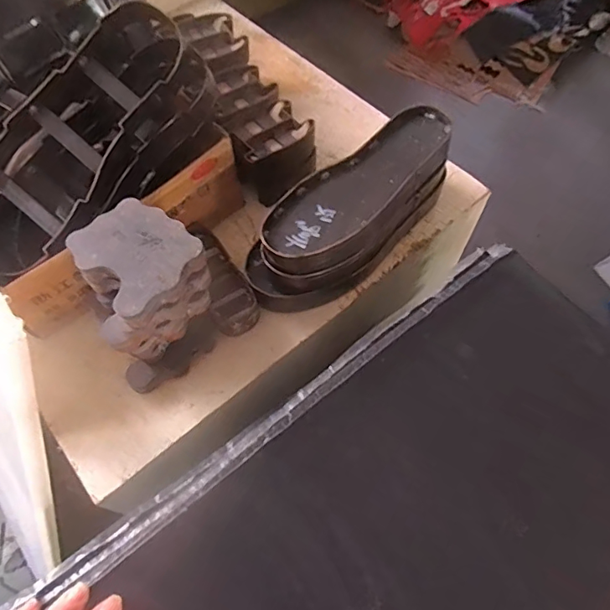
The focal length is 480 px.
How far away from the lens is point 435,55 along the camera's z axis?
1.87m

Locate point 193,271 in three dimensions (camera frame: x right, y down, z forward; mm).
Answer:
(-92, -28, 397)

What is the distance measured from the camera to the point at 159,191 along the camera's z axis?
472 mm

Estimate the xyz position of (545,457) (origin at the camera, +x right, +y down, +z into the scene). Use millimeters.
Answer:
(198, 125, 394)

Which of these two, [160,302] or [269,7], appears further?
[269,7]

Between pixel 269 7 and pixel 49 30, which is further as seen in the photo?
pixel 269 7

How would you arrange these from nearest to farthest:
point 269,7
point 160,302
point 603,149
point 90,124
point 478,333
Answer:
point 160,302, point 478,333, point 90,124, point 603,149, point 269,7

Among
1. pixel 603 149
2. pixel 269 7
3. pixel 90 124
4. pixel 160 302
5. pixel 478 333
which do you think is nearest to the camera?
pixel 160 302

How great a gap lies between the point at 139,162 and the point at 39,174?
0.366 ft

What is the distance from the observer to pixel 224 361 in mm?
494

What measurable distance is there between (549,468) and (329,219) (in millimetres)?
293

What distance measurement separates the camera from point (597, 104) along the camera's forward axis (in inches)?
67.63

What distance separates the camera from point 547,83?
175.5cm

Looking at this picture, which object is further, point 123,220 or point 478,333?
point 478,333

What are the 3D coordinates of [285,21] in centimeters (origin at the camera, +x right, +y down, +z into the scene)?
(-8.2, -118.4, 199.5)

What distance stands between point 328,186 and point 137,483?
34.9 cm

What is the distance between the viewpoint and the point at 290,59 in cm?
72.9

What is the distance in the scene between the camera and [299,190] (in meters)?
0.50

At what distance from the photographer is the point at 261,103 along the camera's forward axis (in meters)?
0.57

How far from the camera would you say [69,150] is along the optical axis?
0.49 meters

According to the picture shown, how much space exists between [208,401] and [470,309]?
0.27 metres

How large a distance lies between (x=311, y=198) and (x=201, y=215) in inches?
5.23

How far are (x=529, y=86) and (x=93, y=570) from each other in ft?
6.56
